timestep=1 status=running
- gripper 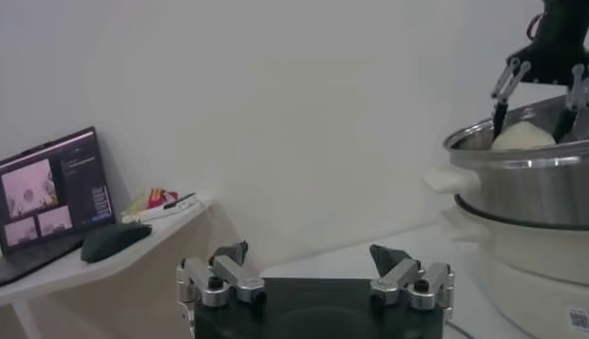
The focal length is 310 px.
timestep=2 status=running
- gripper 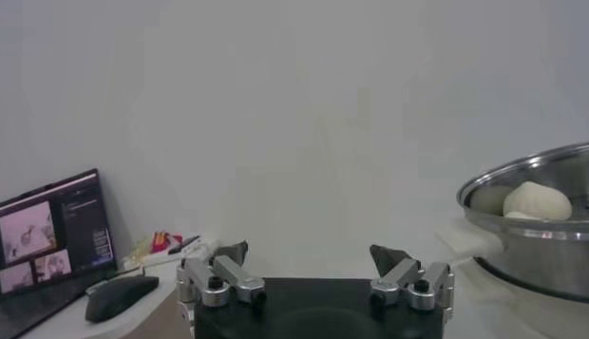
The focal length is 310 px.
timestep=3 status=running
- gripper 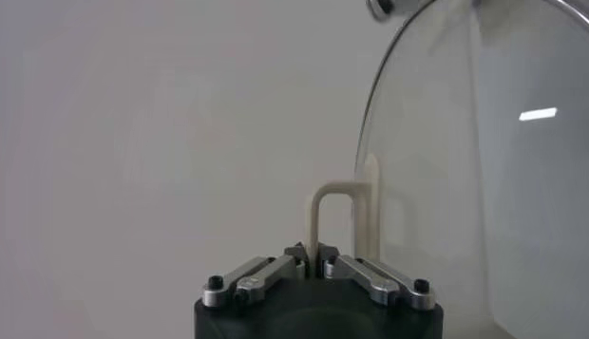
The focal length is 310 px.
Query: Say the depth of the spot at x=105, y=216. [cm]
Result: 57.8 centimetres.
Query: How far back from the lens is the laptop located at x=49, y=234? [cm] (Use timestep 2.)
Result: 76.7 centimetres.
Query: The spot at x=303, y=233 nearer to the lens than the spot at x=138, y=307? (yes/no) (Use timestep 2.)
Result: No.
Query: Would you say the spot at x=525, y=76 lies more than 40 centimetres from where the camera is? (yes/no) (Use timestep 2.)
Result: Yes.
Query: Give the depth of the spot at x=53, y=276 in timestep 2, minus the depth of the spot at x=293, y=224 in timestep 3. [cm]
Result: 20.0 centimetres.
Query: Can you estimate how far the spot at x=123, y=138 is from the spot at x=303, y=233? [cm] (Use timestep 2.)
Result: 48.5 centimetres.
